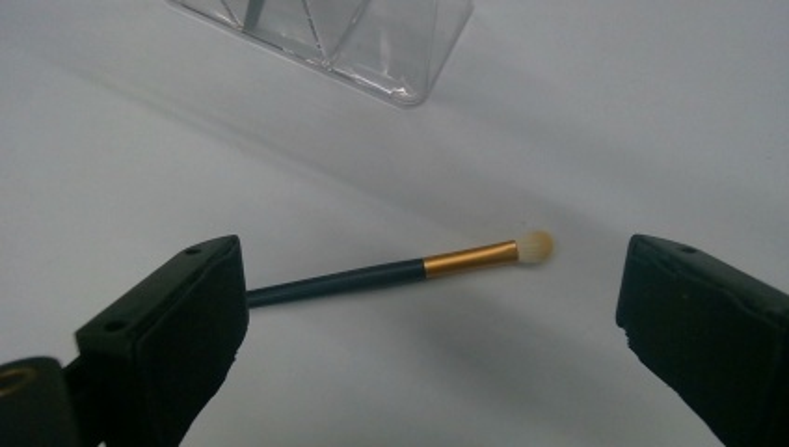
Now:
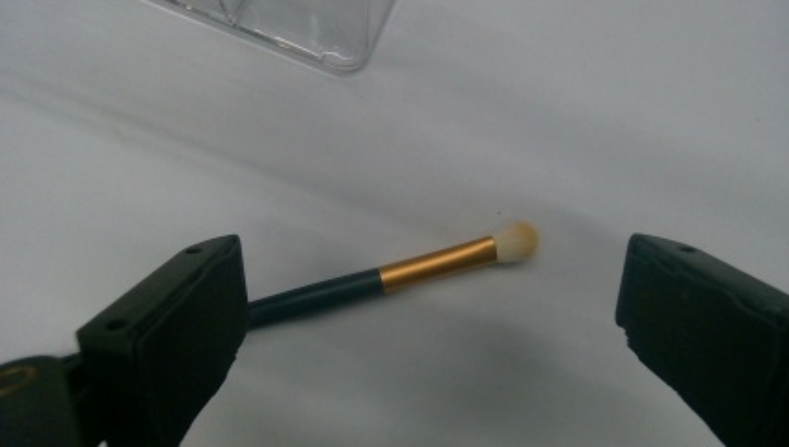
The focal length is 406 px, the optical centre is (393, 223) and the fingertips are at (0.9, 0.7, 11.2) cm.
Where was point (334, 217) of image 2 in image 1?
[381, 216]
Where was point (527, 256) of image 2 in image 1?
[544, 258]
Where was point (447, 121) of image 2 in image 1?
[486, 146]
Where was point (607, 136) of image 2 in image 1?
[622, 160]
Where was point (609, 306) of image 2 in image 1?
[610, 306]
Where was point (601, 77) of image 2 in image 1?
[622, 112]
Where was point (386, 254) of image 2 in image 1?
[421, 248]
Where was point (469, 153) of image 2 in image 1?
[501, 172]
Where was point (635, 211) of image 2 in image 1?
[642, 219]
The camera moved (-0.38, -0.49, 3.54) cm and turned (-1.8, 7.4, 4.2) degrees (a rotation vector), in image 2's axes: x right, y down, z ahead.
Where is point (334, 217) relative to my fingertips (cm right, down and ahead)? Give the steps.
In image 1: (381, 216)
Lens distortion: small, but the point shifts too little to triangulate reliably
Depth by eye ~ 12.2 cm
Right of the camera = (x - centre x) * depth / focal length = (334 - 393) * 12.2 / 406 = -1.8 cm
Down from the camera = (y - centre y) * depth / focal length = (217 - 223) * 12.2 / 406 = -0.2 cm
From the fingertips = (right, down, depth) - fingertips = (-1.8, -0.2, 12.2) - (0.9, 0.7, 11.2) = (-2.7, -0.9, 1.0) cm
If I closed now, would that point be between the fingertips? maybe
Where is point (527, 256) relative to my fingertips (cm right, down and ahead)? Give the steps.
In image 1: (544, 258)
Lens distortion: small
Without the rotation = (544, 258) rotated by (1.8, -7.4, -4.2) degrees = (488, 235)
Disparity in x = 488 - 527 = -39 px
Pixels from centre = 488 - 393 = 95 px
Depth = (focal length * move right - pixels from centre * move ahead) / disparity = (406 * (-0.38) - 95 * 3.54) / (-39) = (-154.28 - 336.3) / (-39) = -490.58 / (-39) = 12.6 cm
Right of the camera = (x - centre x) * depth / focal length = (527 - 393) * 12.6 / 406 = 4.2 cm
Down from the camera = (y - centre y) * depth / focal length = (256 - 223) * 12.6 / 406 = 1.0 cm
From the fingertips = (right, down, depth) - fingertips = (4.2, 1.0, 12.6) - (0.9, 0.7, 11.2) = (3.3, 0.3, 1.4) cm
If I closed now, would that point be between the fingertips? maybe
